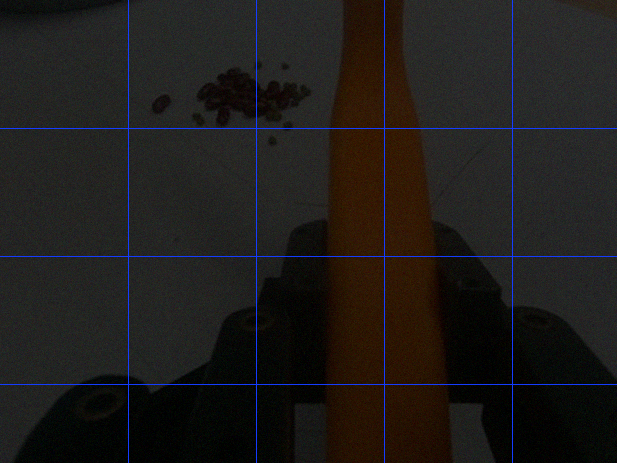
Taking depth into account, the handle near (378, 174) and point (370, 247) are 0.02 m apart.
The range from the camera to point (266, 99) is 0.26 m.
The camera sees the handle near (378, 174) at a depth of 0.10 m.
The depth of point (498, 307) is 0.07 m.
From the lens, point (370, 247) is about 0.09 m away.
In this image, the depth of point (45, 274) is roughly 0.20 m.
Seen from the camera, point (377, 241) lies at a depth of 0.09 m.
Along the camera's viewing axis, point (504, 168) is 0.22 m out.
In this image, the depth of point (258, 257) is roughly 0.20 m.
